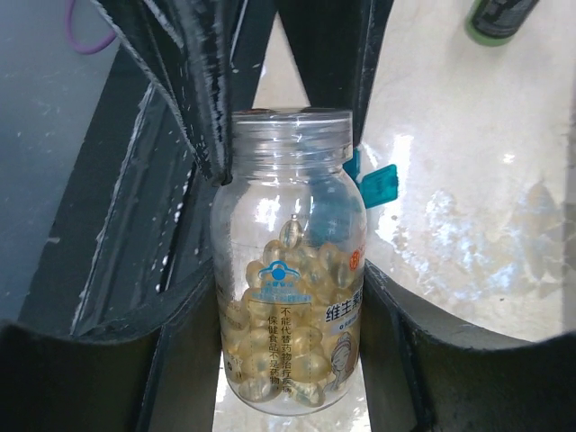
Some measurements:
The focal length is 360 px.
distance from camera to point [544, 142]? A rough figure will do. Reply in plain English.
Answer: The z-distance from the camera to point [544, 142] is 31 centimetres.
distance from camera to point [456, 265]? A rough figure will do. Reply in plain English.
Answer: The z-distance from the camera to point [456, 265] is 29 centimetres.
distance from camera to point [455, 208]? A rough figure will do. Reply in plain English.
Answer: The z-distance from the camera to point [455, 208] is 30 centimetres.
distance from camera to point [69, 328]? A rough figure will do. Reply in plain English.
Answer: The z-distance from the camera to point [69, 328] is 29 centimetres.
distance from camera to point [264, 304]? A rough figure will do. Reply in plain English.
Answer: The z-distance from the camera to point [264, 304] is 10 centimetres.
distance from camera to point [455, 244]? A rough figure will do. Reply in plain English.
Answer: The z-distance from the camera to point [455, 244] is 30 centimetres.
